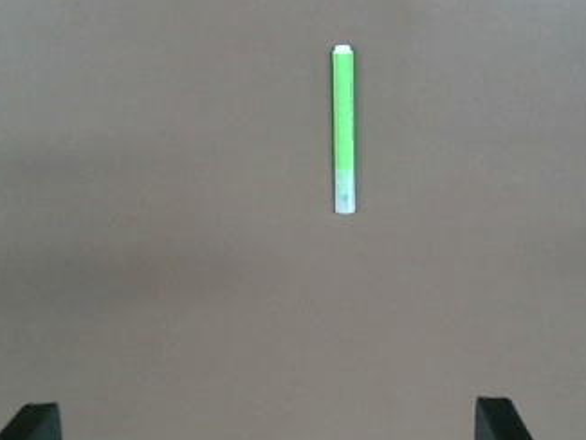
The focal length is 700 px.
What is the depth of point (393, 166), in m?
0.56
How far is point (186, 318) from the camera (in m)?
0.58
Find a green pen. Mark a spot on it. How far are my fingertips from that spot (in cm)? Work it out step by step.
Where the fingertips would meet: pixel (271, 412), depth ~ 16.4 cm
Green pen: pixel (343, 55), depth ~ 53.9 cm
Ahead = object depth - fingertip depth = 53.9 - 16.4 = 37.5 cm
Right of the fingertips ~ 3.2 cm
Down from the fingertips ~ -13.4 cm
Total distance = sqrt(ahead**2 + right**2 + down**2) = sqrt(37.5**2 + 3.2**2 + (-13.4)**2) = 40.0 cm
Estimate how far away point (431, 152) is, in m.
0.56
